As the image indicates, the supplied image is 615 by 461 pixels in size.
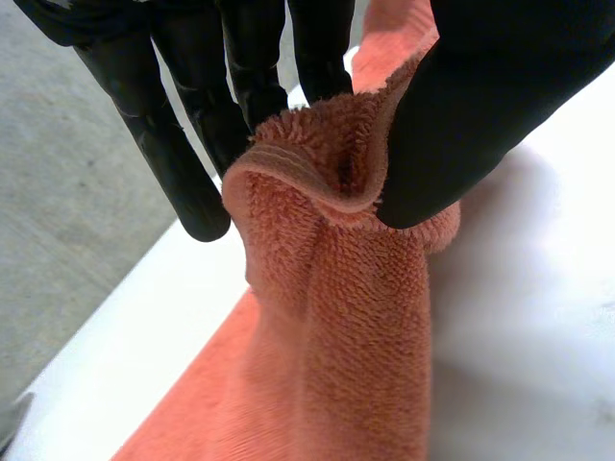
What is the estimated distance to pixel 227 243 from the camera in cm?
44.6

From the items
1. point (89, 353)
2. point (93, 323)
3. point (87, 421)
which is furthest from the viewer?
point (93, 323)

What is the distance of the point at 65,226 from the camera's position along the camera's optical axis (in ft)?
1.95

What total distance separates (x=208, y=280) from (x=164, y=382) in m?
0.12

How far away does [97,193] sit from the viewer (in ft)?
2.06

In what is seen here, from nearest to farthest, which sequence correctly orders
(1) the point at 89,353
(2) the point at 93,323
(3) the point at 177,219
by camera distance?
(1) the point at 89,353, (2) the point at 93,323, (3) the point at 177,219

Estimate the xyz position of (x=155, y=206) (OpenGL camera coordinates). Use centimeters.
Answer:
(-28.2, 4.9, -69.3)

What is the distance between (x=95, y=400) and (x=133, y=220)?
36.8 centimetres

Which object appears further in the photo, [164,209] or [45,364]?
[164,209]

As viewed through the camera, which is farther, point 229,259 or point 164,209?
point 164,209

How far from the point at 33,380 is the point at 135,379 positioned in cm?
33.0

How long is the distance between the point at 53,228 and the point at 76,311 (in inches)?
5.38

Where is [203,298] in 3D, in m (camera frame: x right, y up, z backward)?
(-0.105, -0.065, -0.378)

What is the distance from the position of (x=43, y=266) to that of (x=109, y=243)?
9.9 centimetres

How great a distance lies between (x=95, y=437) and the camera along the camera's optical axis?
0.32m

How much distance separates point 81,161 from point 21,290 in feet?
0.72

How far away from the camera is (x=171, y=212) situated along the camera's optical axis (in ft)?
2.34

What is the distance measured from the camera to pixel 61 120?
601mm

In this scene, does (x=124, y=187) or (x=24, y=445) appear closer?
(x=24, y=445)

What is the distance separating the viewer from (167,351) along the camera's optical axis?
34.4 centimetres

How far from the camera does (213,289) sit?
1.241 ft

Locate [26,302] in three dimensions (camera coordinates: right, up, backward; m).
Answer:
(-0.418, -0.101, -0.554)

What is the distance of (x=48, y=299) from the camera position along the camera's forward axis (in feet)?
1.88
